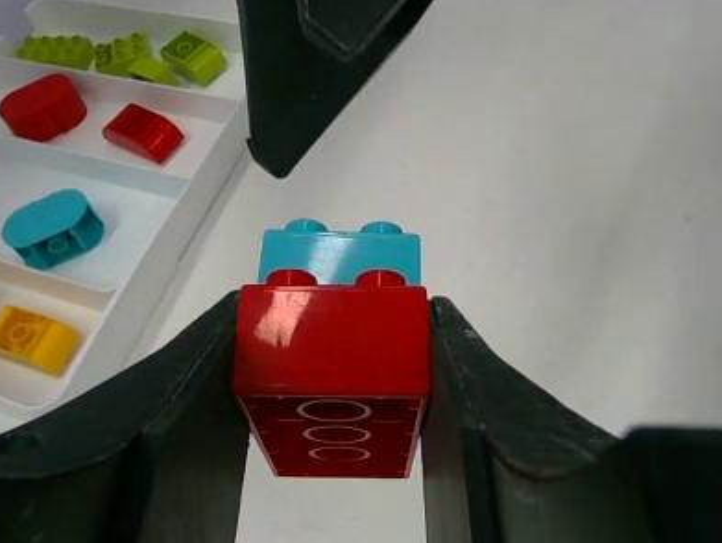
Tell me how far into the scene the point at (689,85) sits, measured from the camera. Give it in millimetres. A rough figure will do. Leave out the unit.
527
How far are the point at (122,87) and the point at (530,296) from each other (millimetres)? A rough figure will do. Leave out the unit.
370
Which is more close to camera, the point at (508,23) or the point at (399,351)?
point at (399,351)
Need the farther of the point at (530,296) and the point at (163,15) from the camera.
point at (163,15)
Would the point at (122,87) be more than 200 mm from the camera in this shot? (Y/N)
Y
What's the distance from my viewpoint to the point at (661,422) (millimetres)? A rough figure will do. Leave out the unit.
404
